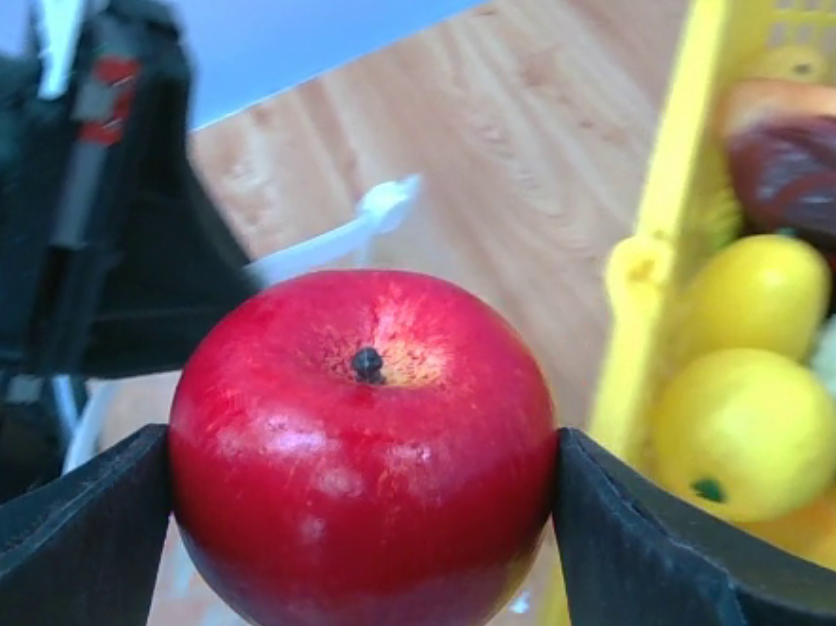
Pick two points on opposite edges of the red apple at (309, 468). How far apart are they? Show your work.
Physical size ≈ 6.8 cm
Endpoints: (173, 468), (553, 468)
Size in the image = 553 − 173 = 380 px
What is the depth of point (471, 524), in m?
0.12
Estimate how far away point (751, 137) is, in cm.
39.4
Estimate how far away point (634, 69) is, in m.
0.60
